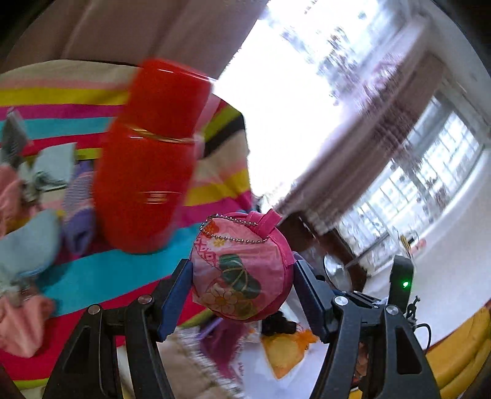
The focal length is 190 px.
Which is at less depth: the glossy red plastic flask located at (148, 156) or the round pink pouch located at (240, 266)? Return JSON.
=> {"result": "round pink pouch"}
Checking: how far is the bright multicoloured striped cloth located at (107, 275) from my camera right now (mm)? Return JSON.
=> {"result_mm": 187}
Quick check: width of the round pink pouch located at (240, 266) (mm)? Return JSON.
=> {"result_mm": 62}
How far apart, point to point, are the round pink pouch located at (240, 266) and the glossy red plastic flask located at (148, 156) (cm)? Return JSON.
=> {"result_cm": 12.4}
